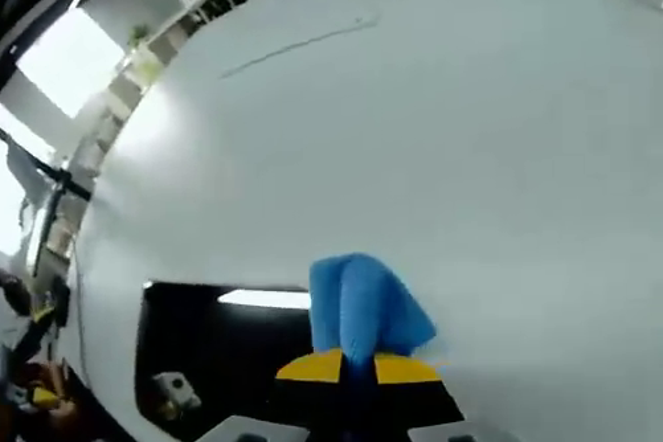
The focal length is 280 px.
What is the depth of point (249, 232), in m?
0.24
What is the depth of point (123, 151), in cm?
50.2
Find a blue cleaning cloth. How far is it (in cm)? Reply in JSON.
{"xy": [363, 312], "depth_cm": 10.8}
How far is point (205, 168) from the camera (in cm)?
30.6
